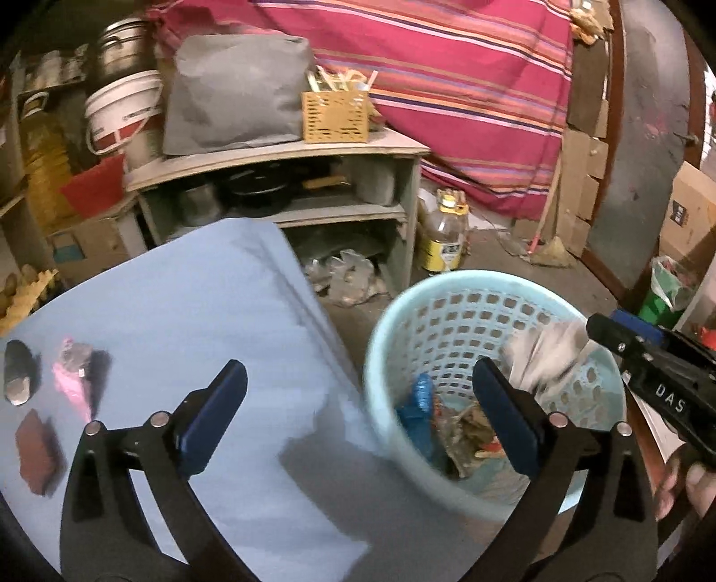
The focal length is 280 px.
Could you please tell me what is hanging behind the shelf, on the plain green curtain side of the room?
The hanging fabric there is not plain green; it is mostly pinkish red with multicoloured stripes.
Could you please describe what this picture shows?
A gripper's view of a cluttered room shows a cloth-covered table with a few small items on it, a plastic basket holding crumpled wrappers, and a shelf unit with pots and containers behind them.
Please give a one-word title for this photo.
Tidying
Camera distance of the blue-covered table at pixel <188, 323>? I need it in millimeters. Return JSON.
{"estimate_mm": 244}
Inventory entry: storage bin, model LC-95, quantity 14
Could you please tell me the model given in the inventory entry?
Model LC-95
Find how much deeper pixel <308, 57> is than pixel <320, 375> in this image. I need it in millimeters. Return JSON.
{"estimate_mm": 295}
